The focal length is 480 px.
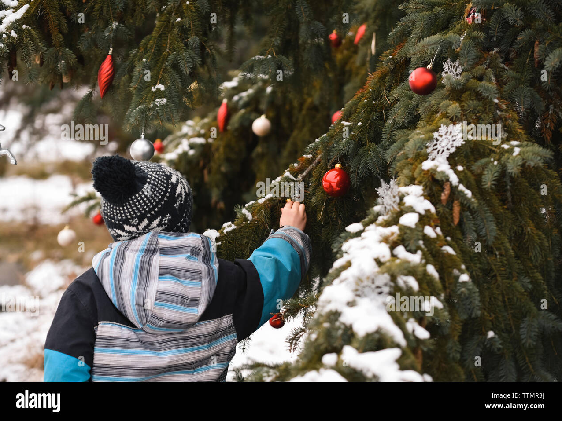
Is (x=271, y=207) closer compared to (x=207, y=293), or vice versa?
(x=207, y=293)

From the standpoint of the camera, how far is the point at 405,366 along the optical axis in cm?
109

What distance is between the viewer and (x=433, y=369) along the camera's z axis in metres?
1.24

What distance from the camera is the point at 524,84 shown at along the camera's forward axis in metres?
1.67

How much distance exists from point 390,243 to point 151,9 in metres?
1.78

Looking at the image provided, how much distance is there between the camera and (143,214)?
5.28 ft

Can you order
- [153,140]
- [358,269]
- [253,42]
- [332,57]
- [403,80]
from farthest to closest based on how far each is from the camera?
[253,42]
[153,140]
[332,57]
[403,80]
[358,269]

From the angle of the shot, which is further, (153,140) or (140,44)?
(153,140)

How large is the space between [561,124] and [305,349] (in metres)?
1.30

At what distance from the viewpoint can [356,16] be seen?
2704 mm

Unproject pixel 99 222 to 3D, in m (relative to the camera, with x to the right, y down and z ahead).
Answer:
(-1.39, 0.09, 3.64)

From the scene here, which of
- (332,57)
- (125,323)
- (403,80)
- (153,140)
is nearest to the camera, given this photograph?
(125,323)

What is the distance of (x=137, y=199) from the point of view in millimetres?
1596

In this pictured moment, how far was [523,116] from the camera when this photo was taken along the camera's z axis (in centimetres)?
173

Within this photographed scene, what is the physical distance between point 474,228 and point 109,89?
6.19ft

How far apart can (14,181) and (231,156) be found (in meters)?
8.36

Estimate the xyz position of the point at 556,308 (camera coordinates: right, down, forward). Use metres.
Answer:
(1.00, 0.36, 1.73)

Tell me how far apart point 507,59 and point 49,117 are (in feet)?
27.5

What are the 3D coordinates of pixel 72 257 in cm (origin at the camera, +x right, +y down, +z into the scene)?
(-357, 81, 814)

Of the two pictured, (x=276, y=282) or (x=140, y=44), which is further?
(x=140, y=44)

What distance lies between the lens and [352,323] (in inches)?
45.1

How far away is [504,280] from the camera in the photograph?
1376 millimetres

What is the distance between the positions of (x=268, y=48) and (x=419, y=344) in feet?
6.07
